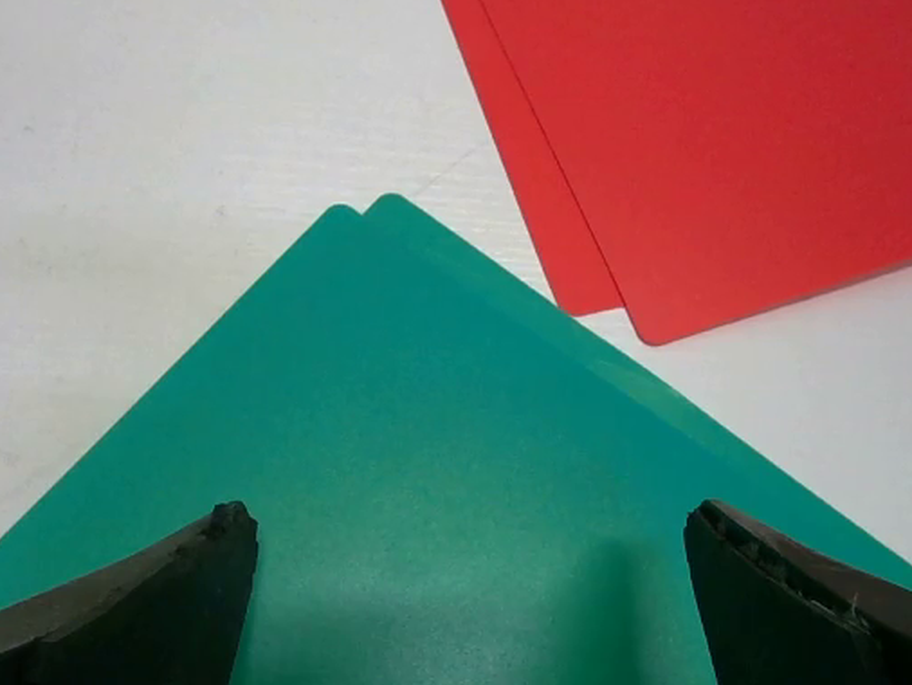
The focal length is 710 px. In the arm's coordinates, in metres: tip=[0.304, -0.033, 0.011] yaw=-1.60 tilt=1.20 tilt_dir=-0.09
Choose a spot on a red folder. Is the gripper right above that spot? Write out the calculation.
Red folder: pixel (761, 114)
Going straight down, the gripper lands at: (459, 534)
Offset right in the picture: about 0.103 m
Offset up in the picture: about 0.144 m
Picture right, in the arm's axes = (cos(yaw), sin(yaw)) = (cos(-1.60), sin(-1.60)) = (-0.029, -1.000)
Picture up, in the arm's axes = (-sin(yaw), cos(yaw)) = (1.000, -0.029)
Move = offset right * picture right + offset up * picture up = 0.103 * (-0.029, -1.000) + 0.144 * (1.000, -0.029) = (0.141, -0.107) m
New position = tip + move = (0.304, -0.033) + (0.141, -0.107) = (0.445, -0.140) m
Distance to move = sqrt(0.141^2 + (-0.107)^2) = 0.177 m
Lined up (within 0.02 m)? 0.177 >= 0.02, so no
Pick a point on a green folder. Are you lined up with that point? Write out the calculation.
Green folder: pixel (435, 440)
Going straight down, the gripper lands at: (459, 534)
Offset right in the picture: about -0.006 m
Offset up in the picture: about 0.023 m
Picture right, in the arm's axes = (cos(yaw), sin(yaw)) = (cos(-1.60), sin(-1.60)) = (-0.029, -1.000)
Picture up, in the arm's axes = (-sin(yaw), cos(yaw)) = (1.000, -0.029)
Move = offset right * picture right + offset up * picture up = -0.006 * (-0.029, -1.000) + 0.023 * (1.000, -0.029) = (0.023, 0.005) m
New position = tip + move = (0.304, -0.033) + (0.023, 0.005) = (0.327, -0.028) m
Distance to move = sqrt(0.023^2 + 0.005^2) = 0.024 m
Lined up (within 0.02 m)? 0.024 >= 0.02, so no
